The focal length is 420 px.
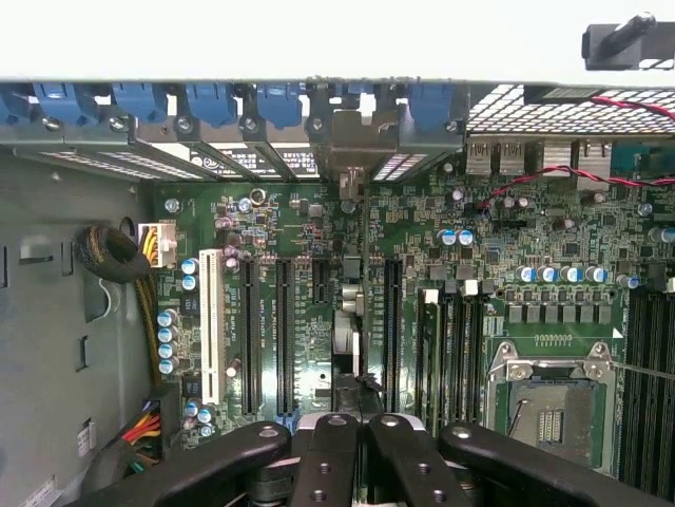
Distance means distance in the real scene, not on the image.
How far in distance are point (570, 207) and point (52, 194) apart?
0.844ft

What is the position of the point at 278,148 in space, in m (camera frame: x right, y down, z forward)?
(-0.020, -0.038, 0.144)

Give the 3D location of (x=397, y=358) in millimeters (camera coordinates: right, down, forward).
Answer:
(35, 58, 241)

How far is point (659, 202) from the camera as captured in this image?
0.778 feet

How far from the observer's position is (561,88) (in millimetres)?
96

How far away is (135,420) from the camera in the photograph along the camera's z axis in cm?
20.9

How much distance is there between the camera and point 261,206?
237 mm

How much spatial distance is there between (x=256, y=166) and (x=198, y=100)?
0.074 metres

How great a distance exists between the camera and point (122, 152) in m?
0.139

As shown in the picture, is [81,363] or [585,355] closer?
[81,363]

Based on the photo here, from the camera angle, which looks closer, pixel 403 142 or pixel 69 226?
pixel 403 142

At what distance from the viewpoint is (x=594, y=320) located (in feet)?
0.784

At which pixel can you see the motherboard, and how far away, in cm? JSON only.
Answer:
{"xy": [317, 243], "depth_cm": 23.8}

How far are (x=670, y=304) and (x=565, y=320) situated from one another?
61 millimetres

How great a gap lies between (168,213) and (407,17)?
0.190 metres

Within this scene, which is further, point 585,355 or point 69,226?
point 585,355

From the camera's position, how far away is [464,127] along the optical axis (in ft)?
0.419

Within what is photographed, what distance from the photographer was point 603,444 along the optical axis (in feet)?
0.806
